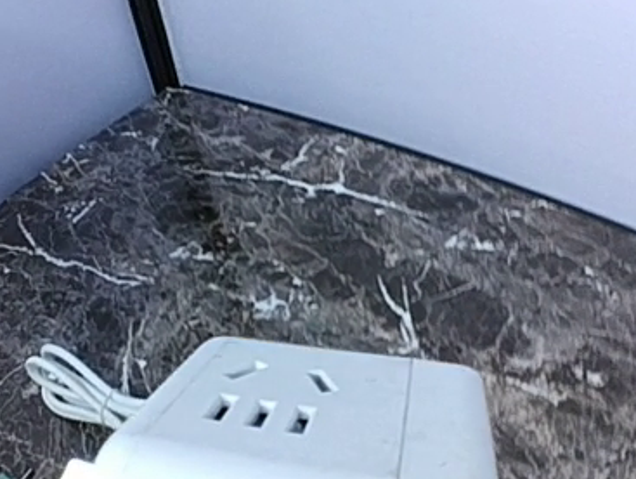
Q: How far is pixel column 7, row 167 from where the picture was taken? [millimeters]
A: 703 millimeters or so.
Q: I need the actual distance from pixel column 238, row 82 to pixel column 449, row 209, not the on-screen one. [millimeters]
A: It's about 365 millimeters.
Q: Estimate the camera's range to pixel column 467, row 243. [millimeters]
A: Estimated at 514 millimeters.
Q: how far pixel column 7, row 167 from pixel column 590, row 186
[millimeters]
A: About 690 millimeters.
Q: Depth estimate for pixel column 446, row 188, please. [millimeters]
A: The camera is 573 millimeters from pixel column 446, row 188.
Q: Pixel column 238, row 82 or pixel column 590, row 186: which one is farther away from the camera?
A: It would be pixel column 238, row 82.
